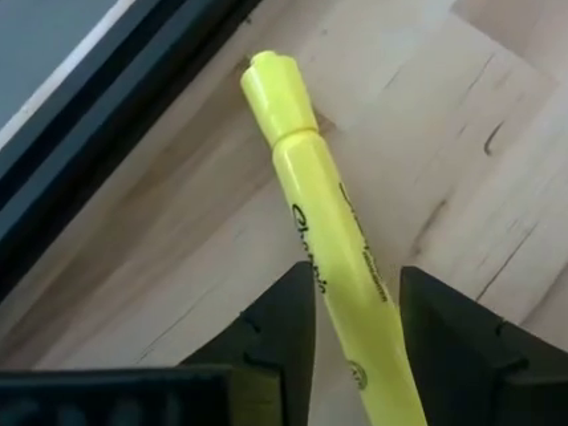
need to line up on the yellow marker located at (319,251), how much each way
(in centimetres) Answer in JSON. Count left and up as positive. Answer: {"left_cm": 1, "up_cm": 0}
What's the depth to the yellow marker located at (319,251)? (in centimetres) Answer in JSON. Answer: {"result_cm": 12}
